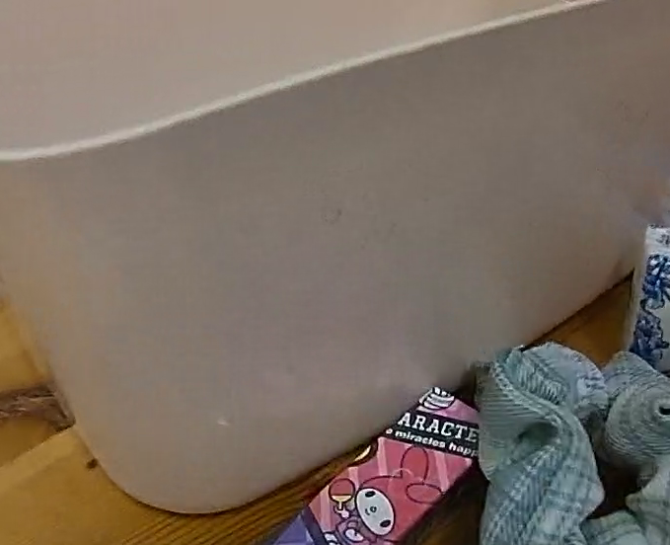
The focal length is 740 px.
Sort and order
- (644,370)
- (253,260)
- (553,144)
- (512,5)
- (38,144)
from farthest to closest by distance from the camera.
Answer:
1. (512,5)
2. (38,144)
3. (644,370)
4. (553,144)
5. (253,260)

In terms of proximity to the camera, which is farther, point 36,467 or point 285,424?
point 36,467

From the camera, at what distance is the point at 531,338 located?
0.23 metres

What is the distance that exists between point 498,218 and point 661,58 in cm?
7.0

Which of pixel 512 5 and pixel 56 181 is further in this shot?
pixel 512 5

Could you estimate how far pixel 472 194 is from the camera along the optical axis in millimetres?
162

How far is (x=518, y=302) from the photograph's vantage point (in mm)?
204

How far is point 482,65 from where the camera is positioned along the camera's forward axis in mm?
140

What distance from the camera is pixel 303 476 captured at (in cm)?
19.8

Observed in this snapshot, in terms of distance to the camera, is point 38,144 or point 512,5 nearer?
point 38,144

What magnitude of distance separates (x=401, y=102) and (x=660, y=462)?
0.10 metres

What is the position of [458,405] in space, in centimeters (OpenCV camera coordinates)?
(3.3, 3.4, 19.0)

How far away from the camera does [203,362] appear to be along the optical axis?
14.7cm

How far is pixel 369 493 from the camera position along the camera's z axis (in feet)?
0.56

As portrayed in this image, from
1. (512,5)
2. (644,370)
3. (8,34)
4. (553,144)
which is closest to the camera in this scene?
(553,144)

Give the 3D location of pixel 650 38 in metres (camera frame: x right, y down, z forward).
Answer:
(0.083, -0.062, 0.173)

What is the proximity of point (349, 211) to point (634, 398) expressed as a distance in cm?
8.4

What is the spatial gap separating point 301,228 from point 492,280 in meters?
0.07

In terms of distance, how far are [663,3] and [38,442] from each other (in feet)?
0.74

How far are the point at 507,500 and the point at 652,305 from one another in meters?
0.09

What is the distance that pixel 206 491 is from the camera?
0.18 metres

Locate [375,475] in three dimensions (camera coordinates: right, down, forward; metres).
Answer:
(0.010, 0.048, 0.174)

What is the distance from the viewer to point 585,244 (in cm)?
21.1
